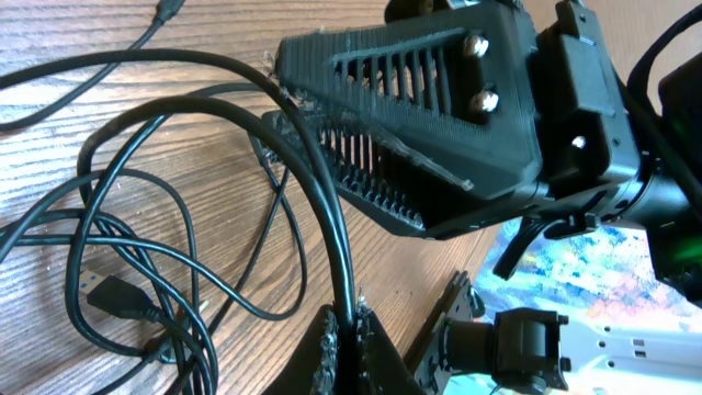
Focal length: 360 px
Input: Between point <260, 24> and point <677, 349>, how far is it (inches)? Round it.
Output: 19 in.
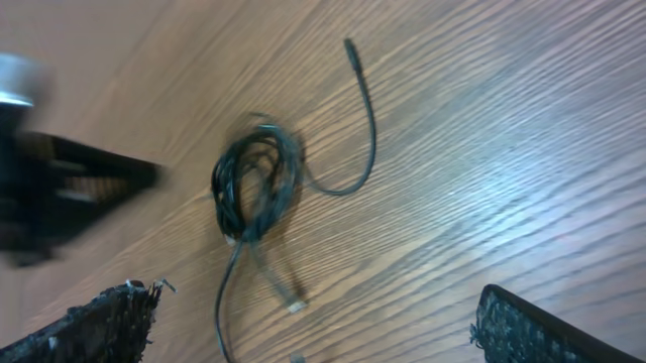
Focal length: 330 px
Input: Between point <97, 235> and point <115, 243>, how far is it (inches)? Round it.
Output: 3 in.
